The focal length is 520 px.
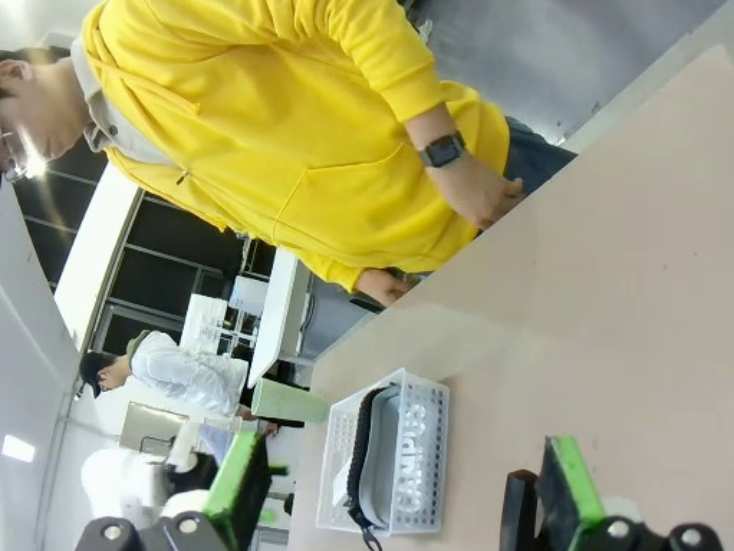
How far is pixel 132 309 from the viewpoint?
5.247 meters

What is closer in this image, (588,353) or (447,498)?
(588,353)

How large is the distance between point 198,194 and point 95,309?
179.65 inches

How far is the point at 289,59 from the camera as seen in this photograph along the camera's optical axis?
0.665 m

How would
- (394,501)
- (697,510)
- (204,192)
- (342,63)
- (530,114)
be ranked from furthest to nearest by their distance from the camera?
(530,114) → (204,192) → (342,63) → (394,501) → (697,510)

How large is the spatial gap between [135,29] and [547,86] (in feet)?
6.929

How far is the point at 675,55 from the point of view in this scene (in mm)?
1454

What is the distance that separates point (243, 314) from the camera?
5222mm

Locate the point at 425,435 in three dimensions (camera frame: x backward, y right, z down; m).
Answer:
(-0.623, 0.073, 0.199)

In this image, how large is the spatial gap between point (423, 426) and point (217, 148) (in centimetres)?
47.4

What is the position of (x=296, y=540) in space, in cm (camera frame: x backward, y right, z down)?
(-109.3, -16.5, 61.5)

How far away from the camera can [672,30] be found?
1492mm

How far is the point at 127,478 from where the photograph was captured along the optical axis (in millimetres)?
722

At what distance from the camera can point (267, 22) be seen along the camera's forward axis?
580 mm

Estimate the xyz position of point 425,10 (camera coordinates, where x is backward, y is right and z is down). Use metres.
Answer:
(-4.461, 0.550, -2.511)

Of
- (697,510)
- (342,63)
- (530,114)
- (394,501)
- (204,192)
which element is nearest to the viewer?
(697,510)

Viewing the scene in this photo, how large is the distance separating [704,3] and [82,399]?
218.78 inches

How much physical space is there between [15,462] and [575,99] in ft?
14.360

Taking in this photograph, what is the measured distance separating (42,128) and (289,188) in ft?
1.322

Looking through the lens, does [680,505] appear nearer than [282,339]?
Yes

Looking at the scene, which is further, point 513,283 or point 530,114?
point 530,114

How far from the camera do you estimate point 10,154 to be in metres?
0.650

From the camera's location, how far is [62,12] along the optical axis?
11.076 ft
